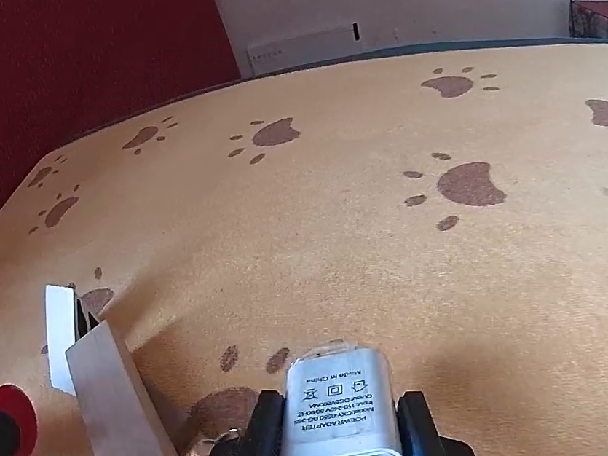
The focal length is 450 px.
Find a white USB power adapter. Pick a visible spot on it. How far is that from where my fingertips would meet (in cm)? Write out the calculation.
Where the fingertips would meet: at (349, 411), depth ≈ 12.9 cm
White USB power adapter: at (340, 440), depth ≈ 9.5 cm
Ahead = object depth - fingertip depth = 9.5 - 12.9 = -3.4 cm
Right of the fingertips ≈ -0.2 cm
Down from the fingertips ≈ -0.3 cm
Total distance = √(ahead² + right² + down²) = √((-3.4)² + (-0.2)² + (-0.3)²) = 3.4 cm
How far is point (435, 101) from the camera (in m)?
0.318
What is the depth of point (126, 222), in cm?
30.3
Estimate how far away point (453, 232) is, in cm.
22.4
